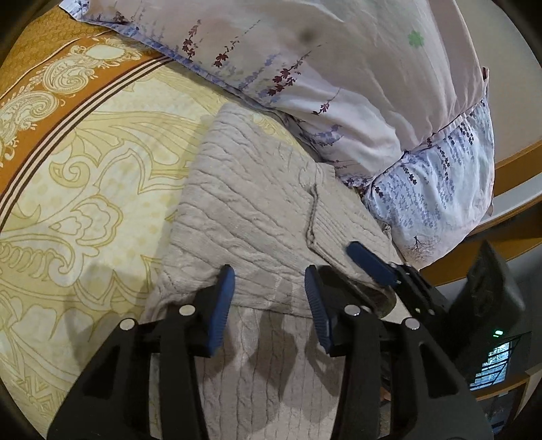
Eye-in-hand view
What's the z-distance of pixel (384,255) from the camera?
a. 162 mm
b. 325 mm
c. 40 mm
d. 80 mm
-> b
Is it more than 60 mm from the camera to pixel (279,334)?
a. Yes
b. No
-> a
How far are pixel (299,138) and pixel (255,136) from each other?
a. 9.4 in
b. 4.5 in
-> b
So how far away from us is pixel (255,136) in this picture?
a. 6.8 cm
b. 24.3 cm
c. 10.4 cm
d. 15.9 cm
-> d
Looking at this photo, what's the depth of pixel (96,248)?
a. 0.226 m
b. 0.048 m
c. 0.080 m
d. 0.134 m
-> c
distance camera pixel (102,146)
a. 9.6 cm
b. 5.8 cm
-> a
